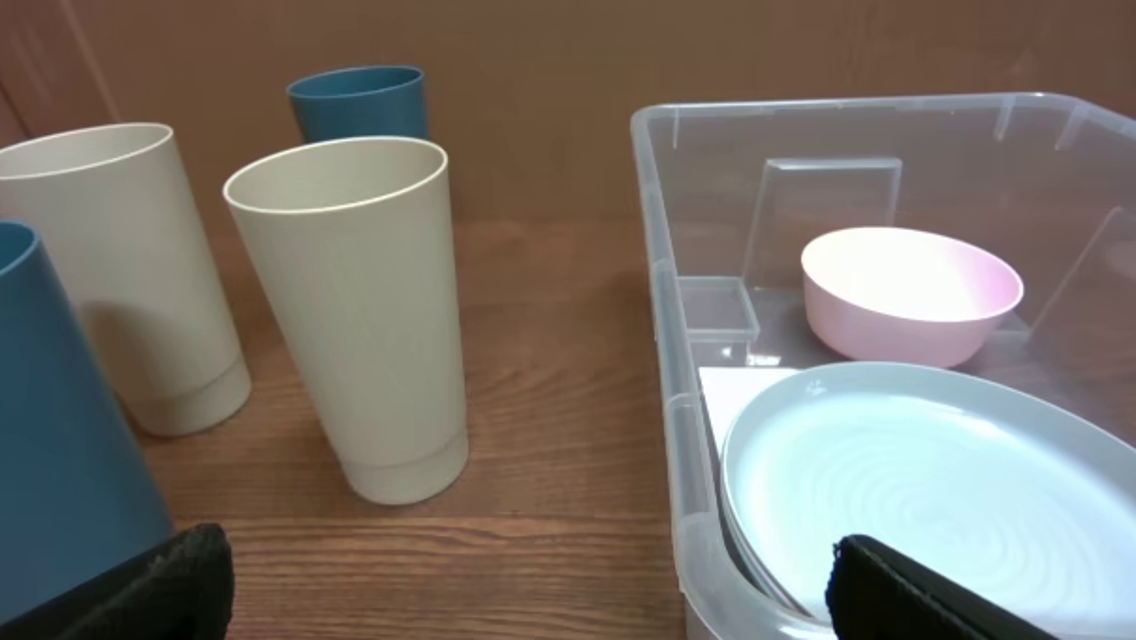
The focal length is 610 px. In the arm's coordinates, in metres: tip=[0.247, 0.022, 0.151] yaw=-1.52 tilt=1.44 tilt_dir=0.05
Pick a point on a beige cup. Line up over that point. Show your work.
Beige cup: pixel (380, 232)
Spot straight below the gripper: below the image
Offset right in the image ≈ -0.057 m
Offset up in the image ≈ 0.149 m
Image right, in the arm's axes = (cos(yaw), sin(yaw)) = (cos(-1.52), sin(-1.52)) = (0.051, -0.999)
Image up, in the arm's axes = (-sin(yaw), cos(yaw)) = (0.999, 0.051)
Move = offset right × image right + offset up × image up = -0.057 × (0.051, -0.999) + 0.149 × (0.999, 0.051) = (0.146, 0.065) m
Goal = tip + move = (0.247, 0.022) + (0.146, 0.065) = (0.393, 0.087) m
Length of the move = √(0.146² + 0.065²) = 0.160 m
Lined up to begin with (within 0.02 m)? 0.160 ≥ 0.02, so no
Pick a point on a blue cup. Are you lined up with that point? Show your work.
Blue cup: pixel (47, 499)
Spot straight below the gripper: below the image
Offset right in the image ≈ -0.181 m
Offset up in the image ≈ 0.090 m
Image right, in the arm's axes = (cos(yaw), sin(yaw)) = (cos(-1.52), sin(-1.52)) = (0.051, -0.999)
Image up, in the arm's axes = (-sin(yaw), cos(yaw)) = (0.999, 0.051)
Move = offset right × image right + offset up × image up = -0.181 × (0.051, -0.999) + 0.090 × (0.999, 0.051) = (0.081, 0.185) m
Goal = tip + move = (0.247, 0.022) + (0.081, 0.185) = (0.328, 0.207) m
Length of the move = √(0.081² + 0.185²) = 0.202 m
Lined up (within 0.02 m)? 0.202 ≥ 0.02, so no
